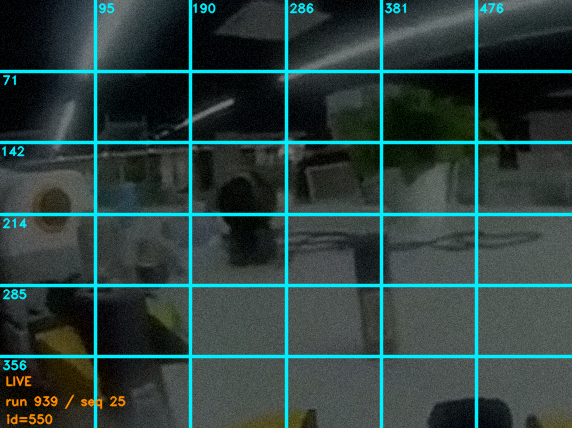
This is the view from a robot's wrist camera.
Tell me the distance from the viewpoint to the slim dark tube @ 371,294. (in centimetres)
27.9 centimetres

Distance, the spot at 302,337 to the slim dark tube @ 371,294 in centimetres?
9.9 centimetres

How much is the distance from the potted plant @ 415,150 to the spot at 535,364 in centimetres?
69.7 centimetres

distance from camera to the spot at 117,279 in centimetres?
16.4 centimetres

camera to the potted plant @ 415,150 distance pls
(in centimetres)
86.7 centimetres

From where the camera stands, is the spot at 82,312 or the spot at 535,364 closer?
the spot at 82,312

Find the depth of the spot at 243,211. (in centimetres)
66.9 centimetres

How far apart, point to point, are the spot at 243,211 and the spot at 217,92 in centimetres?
541.8 centimetres

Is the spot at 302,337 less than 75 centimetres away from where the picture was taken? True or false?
true

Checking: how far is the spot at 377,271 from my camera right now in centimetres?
27.7 centimetres

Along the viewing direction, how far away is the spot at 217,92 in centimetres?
576.6 centimetres

